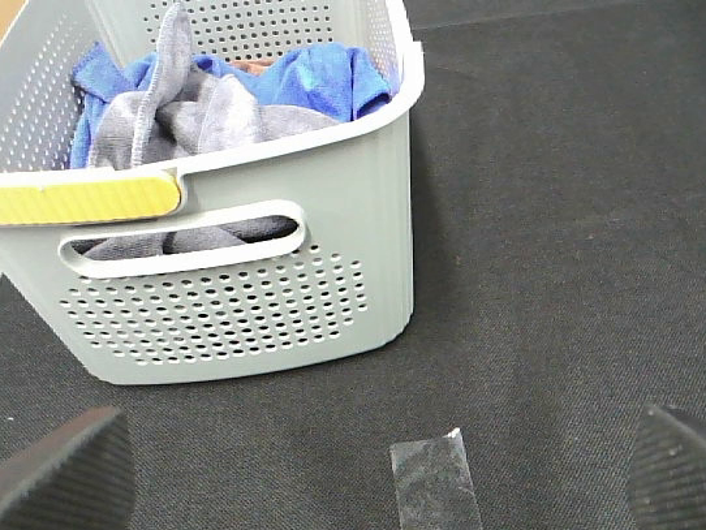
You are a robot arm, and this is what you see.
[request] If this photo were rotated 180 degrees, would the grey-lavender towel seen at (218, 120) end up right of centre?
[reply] yes
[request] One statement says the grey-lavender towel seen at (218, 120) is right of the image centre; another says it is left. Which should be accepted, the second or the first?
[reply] the second
